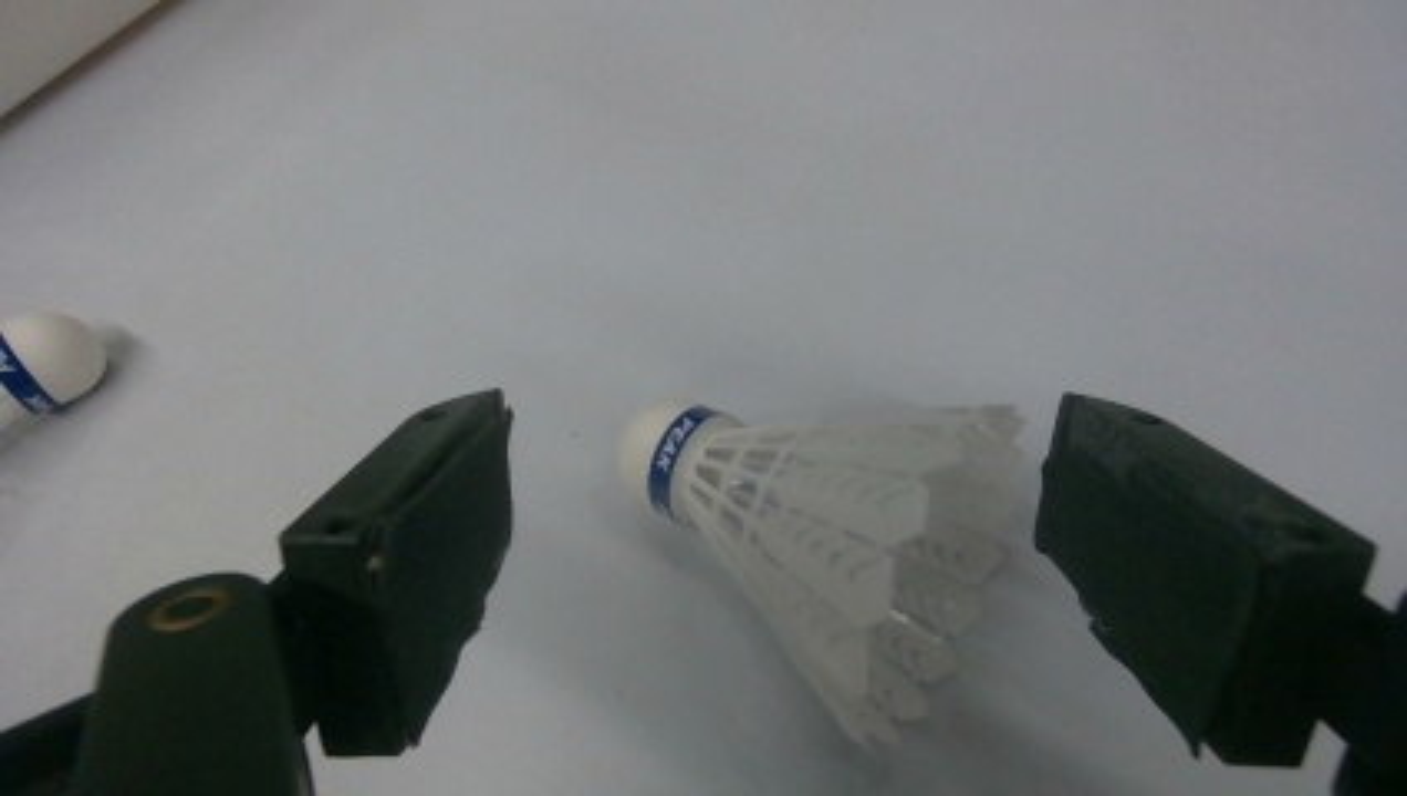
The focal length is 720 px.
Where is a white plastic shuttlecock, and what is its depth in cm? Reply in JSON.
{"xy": [51, 346], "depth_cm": 19.3}
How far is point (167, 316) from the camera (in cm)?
22.1
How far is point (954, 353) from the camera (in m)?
0.184
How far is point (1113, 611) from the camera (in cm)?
8.4
